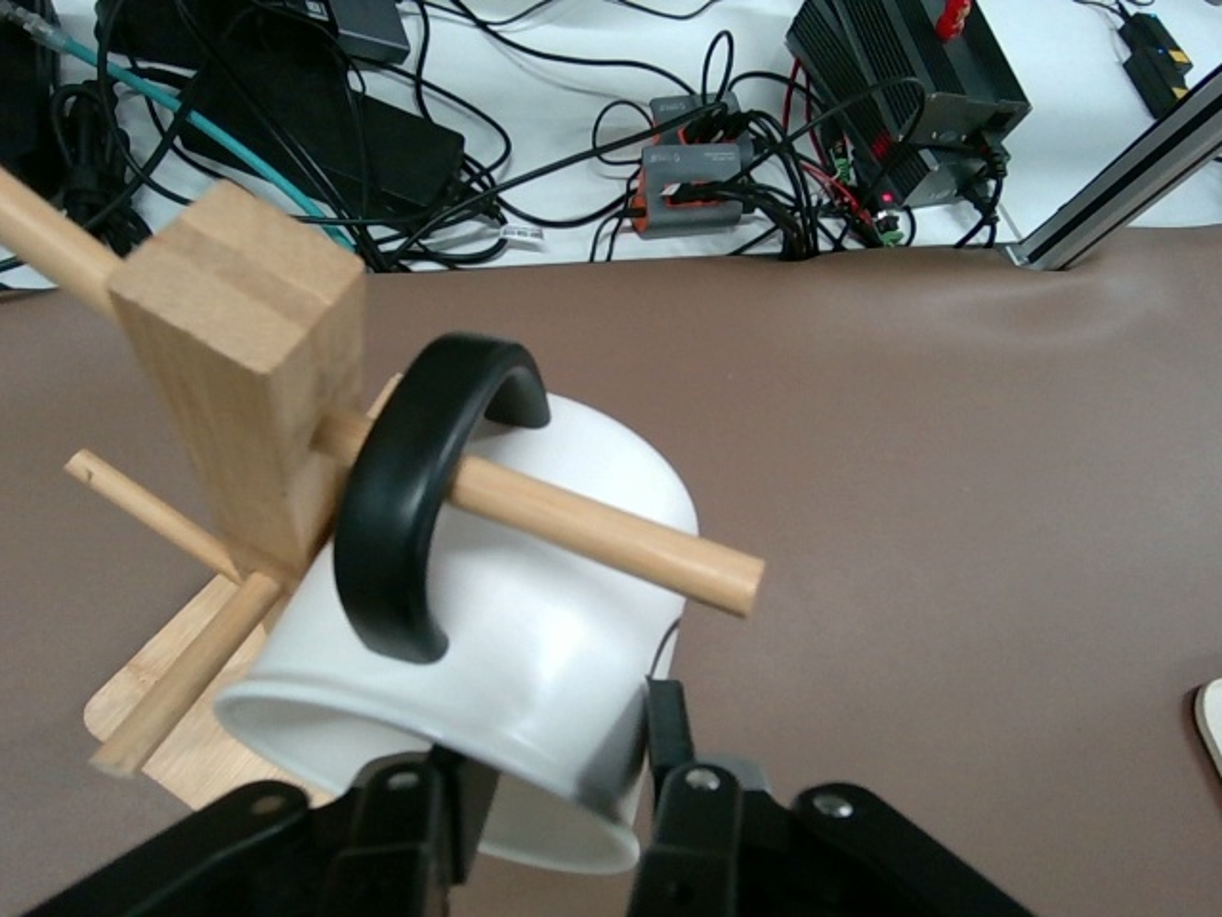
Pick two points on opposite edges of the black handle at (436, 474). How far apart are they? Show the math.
Physical size ≈ 5.5 cm
Endpoints: (363, 639), (497, 338)
Size in the image = √((497 − 363)² + (639 − 338)²) = 329 px
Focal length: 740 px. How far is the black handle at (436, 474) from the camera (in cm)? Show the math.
Depth = focal length × physical size ÷ size in the image = 740 × 5.5 ÷ 329 = 12.4 cm
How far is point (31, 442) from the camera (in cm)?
40.2
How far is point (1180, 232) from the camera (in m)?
0.860
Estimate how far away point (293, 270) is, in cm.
10.7
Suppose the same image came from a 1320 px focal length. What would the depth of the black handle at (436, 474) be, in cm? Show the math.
Depth = focal length × physical size ÷ size in the image = 1320 × 5.5 ÷ 329 = 22.1 cm
